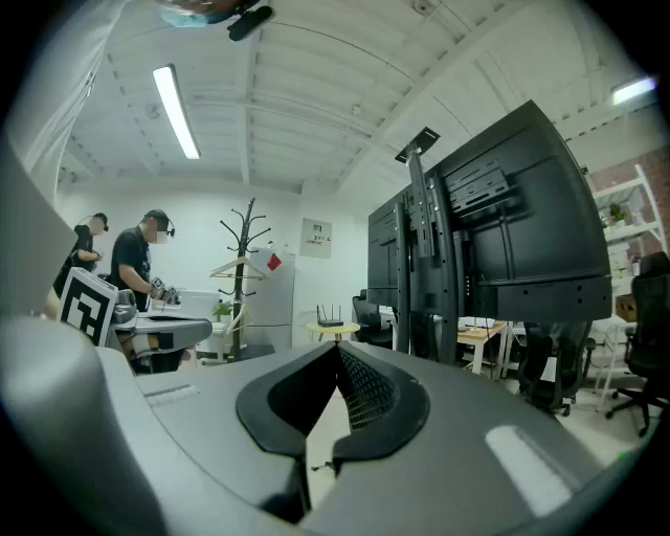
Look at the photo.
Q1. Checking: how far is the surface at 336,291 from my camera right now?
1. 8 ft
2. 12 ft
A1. 1

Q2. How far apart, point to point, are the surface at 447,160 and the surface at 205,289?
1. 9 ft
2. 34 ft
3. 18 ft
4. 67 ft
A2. 1

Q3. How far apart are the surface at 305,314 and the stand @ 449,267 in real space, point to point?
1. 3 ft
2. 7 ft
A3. 2

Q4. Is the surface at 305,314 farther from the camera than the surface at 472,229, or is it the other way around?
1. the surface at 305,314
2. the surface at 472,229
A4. 1

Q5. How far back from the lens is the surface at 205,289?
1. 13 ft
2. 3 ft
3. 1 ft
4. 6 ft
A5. 4

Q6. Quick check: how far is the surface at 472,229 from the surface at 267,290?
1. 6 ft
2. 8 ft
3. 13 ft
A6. 1

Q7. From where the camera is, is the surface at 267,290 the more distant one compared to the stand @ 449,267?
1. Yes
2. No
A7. 1

